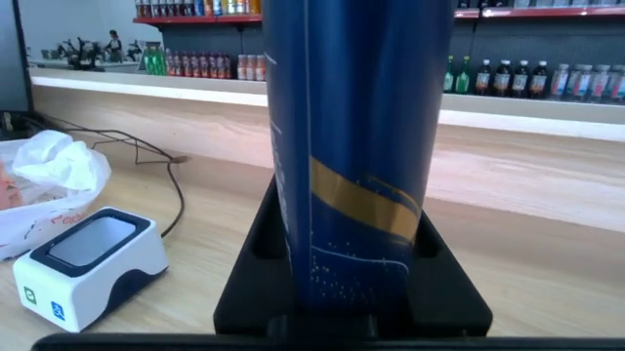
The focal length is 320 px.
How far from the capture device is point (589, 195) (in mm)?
422

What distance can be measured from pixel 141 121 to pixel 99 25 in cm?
343.2

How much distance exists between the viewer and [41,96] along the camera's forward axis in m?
0.893

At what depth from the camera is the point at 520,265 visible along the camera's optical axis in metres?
0.374

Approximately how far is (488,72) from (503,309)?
1.586 m

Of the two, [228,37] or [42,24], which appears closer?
[228,37]

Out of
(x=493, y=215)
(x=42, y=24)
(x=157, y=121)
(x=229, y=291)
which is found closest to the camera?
(x=229, y=291)

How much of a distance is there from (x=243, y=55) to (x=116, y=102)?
1.390 m

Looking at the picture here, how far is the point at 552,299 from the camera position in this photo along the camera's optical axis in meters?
0.329

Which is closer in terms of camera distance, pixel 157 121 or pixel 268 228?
pixel 268 228

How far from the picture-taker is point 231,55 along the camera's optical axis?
2.217 m

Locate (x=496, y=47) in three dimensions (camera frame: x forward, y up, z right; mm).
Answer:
(1610, 651, 943)

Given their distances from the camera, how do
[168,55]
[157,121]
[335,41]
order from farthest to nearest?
1. [168,55]
2. [157,121]
3. [335,41]

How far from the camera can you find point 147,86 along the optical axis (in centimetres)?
60.0

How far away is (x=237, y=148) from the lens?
663mm

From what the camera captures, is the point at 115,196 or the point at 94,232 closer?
the point at 94,232

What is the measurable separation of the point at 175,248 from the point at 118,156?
16.54 inches

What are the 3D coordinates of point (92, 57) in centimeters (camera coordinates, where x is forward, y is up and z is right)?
(316.7, 118.2, -218.0)

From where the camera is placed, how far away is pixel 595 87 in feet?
4.406

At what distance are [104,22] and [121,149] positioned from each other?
11.371 ft

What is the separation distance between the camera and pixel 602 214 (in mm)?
428

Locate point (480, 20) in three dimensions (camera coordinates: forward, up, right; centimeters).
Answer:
(158.7, 77.4, 85.2)

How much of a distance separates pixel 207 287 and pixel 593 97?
1.723 m
